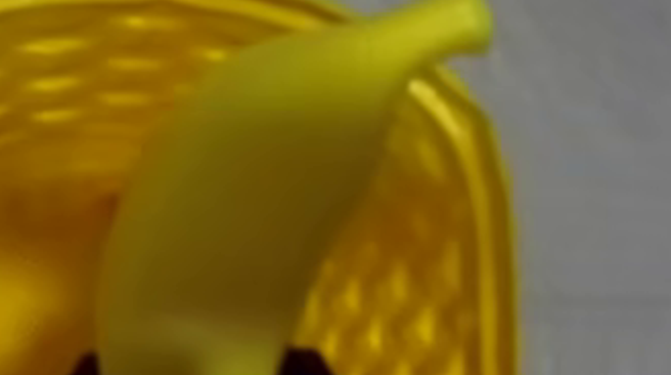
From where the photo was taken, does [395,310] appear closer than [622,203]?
Yes

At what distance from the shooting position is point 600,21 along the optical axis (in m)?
0.38

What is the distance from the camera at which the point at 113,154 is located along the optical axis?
26.5cm

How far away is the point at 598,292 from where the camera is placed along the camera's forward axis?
33.5 centimetres

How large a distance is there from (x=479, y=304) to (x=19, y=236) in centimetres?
15.0

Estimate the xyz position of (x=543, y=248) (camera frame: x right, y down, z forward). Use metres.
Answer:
(0.088, 0.025, 0.330)

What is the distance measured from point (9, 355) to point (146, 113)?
9.1 centimetres

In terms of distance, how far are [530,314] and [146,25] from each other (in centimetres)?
19.8

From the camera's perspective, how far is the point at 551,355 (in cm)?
31.7

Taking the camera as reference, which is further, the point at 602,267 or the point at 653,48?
the point at 653,48

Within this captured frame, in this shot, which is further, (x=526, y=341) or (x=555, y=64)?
(x=555, y=64)

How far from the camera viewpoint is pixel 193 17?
203 mm

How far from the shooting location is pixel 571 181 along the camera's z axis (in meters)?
0.34

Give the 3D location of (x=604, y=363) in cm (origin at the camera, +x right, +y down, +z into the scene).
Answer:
(11.8, 7.4, 32.6)

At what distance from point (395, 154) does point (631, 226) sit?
178 mm

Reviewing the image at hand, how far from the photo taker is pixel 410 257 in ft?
0.74

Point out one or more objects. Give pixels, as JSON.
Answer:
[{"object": "yellow banana", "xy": [236, 259]}]

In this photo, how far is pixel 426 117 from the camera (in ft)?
0.71
